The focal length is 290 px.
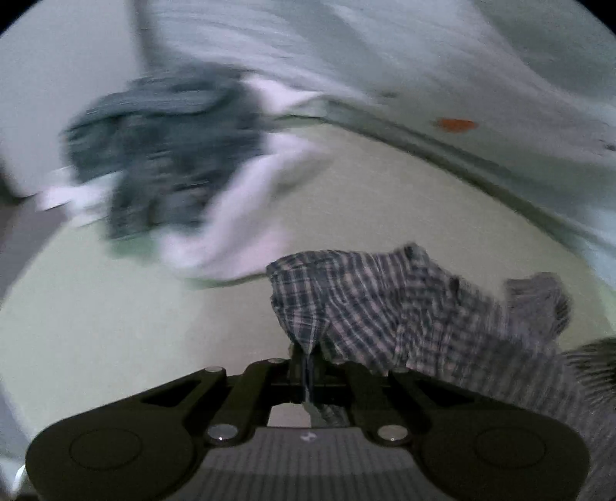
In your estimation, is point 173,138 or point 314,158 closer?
point 173,138

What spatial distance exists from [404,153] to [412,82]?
14.2cm

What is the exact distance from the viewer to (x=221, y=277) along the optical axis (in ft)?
1.000

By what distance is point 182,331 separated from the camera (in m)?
0.270

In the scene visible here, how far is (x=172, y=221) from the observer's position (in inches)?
12.47

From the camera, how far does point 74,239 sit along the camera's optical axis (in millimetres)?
313

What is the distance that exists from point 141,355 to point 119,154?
0.838 feet

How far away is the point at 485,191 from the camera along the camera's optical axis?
1.482 feet

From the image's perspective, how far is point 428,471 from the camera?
0.150 feet

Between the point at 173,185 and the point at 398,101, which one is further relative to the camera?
the point at 398,101

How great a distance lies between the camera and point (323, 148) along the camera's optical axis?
454 millimetres

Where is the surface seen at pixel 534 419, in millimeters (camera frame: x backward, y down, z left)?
(-52, 38, -62)

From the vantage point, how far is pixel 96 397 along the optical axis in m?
0.217

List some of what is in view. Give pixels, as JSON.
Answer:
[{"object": "plaid garment", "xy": [370, 305]}]

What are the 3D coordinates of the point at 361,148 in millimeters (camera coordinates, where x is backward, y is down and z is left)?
(-467, -236, -97)

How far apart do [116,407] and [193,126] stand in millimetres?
376

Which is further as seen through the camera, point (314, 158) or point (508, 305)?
point (314, 158)

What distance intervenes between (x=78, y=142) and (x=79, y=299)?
243mm
